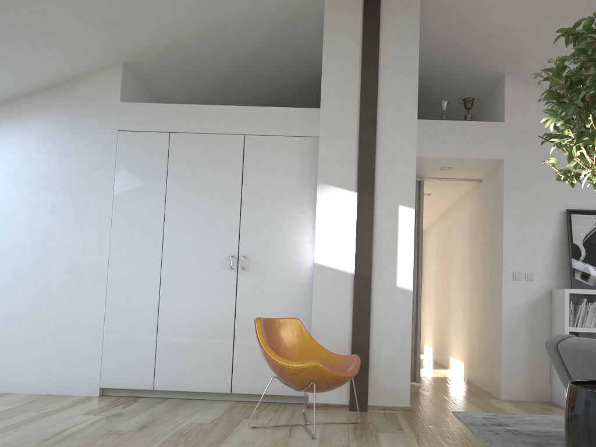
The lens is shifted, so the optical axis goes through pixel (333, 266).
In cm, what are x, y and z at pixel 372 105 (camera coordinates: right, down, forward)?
(32, -132, 424)

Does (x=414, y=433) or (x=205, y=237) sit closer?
(x=414, y=433)

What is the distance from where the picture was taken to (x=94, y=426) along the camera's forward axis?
10.7ft

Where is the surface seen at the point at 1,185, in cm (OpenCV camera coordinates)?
(-282, -68, 439)

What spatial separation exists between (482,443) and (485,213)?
3005 mm

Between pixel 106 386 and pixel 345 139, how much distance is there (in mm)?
2832

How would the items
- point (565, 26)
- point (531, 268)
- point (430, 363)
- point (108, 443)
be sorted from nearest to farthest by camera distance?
point (108, 443) < point (565, 26) < point (531, 268) < point (430, 363)

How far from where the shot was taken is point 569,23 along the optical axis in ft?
13.2

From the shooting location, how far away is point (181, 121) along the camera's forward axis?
4424mm

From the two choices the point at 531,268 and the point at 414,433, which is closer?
the point at 414,433

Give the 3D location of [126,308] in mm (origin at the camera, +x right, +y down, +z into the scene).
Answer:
(-1732, 354, 4307)

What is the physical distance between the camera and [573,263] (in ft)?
15.8

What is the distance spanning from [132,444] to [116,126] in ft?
9.12

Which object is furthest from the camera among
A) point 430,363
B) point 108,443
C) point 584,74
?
point 430,363

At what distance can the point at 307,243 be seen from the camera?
170 inches

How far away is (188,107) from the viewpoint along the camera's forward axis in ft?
14.6

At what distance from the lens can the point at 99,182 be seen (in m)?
4.39

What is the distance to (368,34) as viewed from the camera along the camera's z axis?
428 cm

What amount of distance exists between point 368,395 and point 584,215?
2.73 m

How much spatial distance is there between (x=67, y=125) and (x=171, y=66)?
1074mm

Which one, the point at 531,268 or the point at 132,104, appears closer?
the point at 132,104

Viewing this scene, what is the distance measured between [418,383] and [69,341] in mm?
3509

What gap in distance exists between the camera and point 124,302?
4.31m
